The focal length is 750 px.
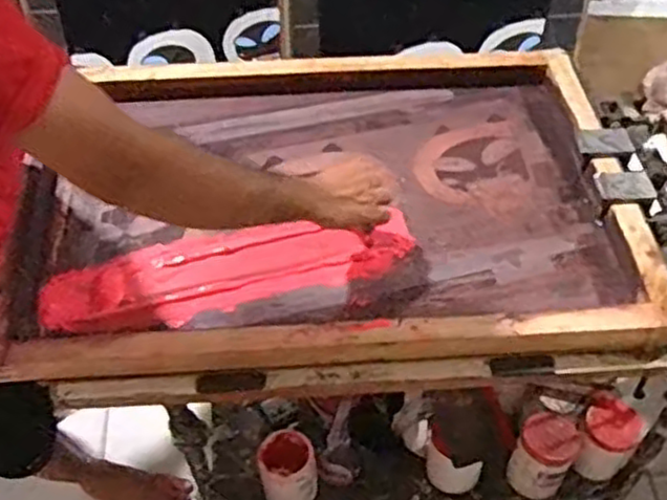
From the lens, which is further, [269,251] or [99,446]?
[99,446]

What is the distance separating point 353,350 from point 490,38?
1.45m

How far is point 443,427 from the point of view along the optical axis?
139.9cm

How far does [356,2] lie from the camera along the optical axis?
2088 mm

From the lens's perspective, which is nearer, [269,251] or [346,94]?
[269,251]

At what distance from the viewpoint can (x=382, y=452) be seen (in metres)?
1.46

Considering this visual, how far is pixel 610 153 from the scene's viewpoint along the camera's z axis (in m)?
1.14

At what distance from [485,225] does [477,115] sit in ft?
0.80

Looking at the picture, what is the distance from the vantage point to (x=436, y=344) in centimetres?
92.5

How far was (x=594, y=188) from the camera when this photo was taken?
1128mm

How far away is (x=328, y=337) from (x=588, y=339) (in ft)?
1.06

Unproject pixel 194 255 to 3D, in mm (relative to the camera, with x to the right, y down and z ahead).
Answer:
(-197, 9, 1068)

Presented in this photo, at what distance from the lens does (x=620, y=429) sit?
53.16 inches

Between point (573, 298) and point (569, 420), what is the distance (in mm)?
462

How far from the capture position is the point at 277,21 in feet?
6.93

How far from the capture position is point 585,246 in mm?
1062

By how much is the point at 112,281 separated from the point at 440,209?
47.8cm

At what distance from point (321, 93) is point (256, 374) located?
21.85 inches

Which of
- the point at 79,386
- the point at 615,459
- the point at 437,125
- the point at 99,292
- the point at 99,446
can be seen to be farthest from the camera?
the point at 99,446

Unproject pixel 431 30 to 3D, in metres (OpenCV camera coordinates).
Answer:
(0.272, -0.603, 2.138)

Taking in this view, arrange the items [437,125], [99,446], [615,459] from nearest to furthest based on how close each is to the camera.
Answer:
1. [437,125]
2. [615,459]
3. [99,446]

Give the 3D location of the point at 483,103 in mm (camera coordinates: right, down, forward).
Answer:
(249, -240, 1266)

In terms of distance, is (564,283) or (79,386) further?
(564,283)
